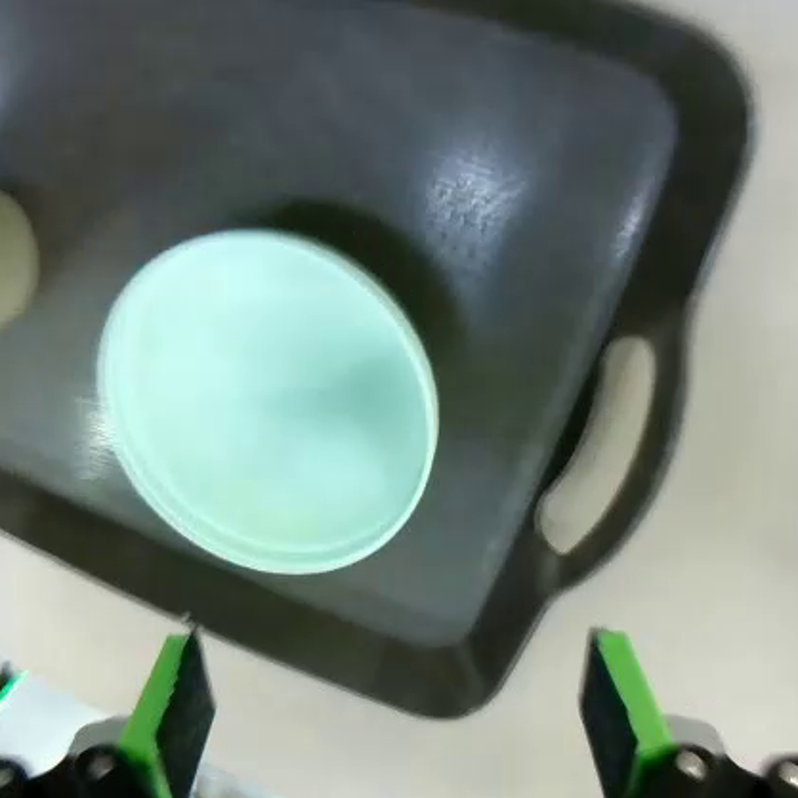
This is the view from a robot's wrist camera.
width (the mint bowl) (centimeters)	12
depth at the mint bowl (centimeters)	26
